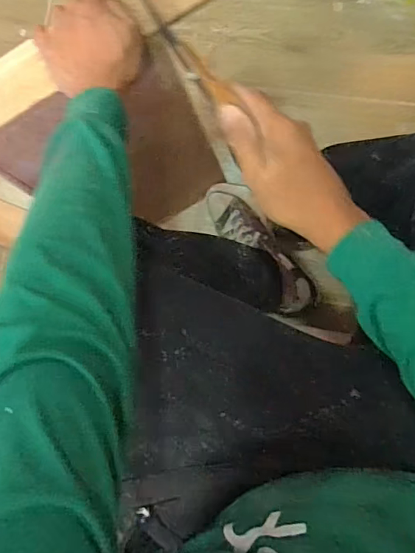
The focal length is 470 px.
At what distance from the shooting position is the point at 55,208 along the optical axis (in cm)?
38.1

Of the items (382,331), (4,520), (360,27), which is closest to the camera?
(4,520)

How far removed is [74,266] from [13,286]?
4.6cm

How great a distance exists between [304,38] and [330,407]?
2.596 ft

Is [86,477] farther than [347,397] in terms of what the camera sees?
No

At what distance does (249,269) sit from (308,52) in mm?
519

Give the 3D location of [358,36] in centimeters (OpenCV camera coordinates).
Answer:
(29.7, -47.8, 91.6)

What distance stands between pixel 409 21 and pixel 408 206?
549mm

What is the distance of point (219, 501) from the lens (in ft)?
1.525

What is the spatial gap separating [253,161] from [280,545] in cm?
29.5

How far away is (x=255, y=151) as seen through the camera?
1.339ft

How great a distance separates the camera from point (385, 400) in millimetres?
446

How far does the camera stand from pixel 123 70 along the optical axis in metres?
0.488

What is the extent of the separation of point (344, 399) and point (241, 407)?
95 millimetres

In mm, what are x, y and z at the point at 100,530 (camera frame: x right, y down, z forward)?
(-58, 133, 263)

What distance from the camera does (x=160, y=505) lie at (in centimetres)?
47.0

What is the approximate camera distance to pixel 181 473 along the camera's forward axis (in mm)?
473

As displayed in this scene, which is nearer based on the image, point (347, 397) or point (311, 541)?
point (311, 541)

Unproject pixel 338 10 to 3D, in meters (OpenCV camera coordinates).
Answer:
(0.260, -0.533, 0.917)

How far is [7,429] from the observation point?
26.6 cm

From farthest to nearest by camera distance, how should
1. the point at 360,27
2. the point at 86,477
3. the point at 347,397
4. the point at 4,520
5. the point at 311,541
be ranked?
the point at 360,27 → the point at 347,397 → the point at 311,541 → the point at 86,477 → the point at 4,520

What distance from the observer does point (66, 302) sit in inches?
13.21

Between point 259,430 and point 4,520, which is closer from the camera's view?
point 4,520
